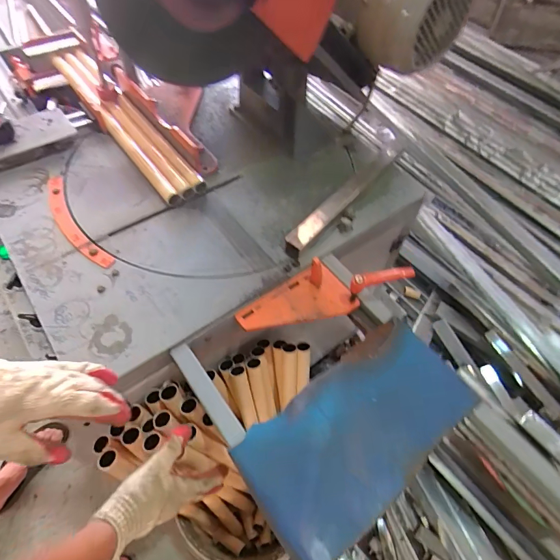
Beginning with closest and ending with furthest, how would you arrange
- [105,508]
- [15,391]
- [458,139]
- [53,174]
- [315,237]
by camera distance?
[15,391]
[105,508]
[315,237]
[53,174]
[458,139]

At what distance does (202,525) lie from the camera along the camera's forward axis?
84.3cm

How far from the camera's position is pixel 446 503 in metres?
0.869

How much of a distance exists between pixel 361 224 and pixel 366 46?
0.320 metres

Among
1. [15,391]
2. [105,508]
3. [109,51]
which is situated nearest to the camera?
[15,391]

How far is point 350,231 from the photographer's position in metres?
0.677

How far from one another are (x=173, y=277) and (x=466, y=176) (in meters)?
1.358

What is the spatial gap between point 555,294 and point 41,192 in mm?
1458

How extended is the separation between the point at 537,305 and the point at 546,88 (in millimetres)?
1048

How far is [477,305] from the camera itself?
1.140 m

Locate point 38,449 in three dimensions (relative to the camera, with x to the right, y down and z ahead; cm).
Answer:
(-23.4, 16.4, 36.4)

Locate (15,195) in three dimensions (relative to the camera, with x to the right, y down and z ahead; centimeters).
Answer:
(-47.6, -15.3, 67.9)

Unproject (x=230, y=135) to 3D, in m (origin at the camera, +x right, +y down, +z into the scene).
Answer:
(-0.106, -0.309, 0.802)

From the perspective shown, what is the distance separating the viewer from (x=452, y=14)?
0.615m

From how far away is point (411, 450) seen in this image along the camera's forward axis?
0.467 metres

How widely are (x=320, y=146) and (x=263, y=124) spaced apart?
144 millimetres

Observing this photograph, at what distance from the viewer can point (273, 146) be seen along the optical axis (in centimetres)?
78.0

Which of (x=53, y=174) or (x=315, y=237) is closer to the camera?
(x=315, y=237)

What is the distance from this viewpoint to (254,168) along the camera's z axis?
2.527 ft

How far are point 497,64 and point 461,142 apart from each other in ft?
1.296

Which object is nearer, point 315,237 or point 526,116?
point 315,237

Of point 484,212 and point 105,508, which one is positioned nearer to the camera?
point 105,508

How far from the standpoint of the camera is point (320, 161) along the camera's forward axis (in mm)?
764
